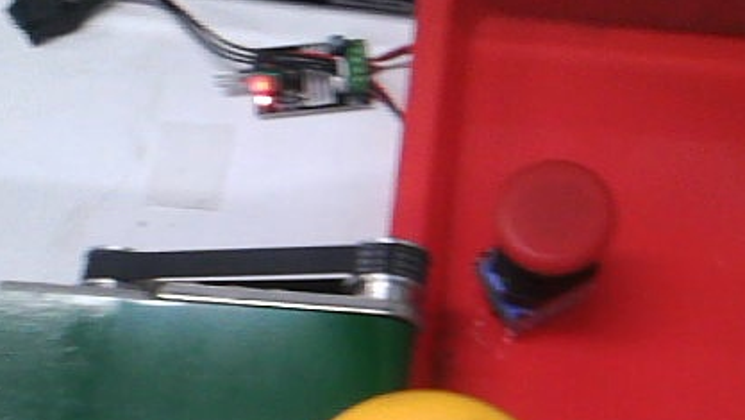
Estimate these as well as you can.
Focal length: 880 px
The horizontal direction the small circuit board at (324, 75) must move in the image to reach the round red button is right.
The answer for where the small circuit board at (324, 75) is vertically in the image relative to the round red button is up.
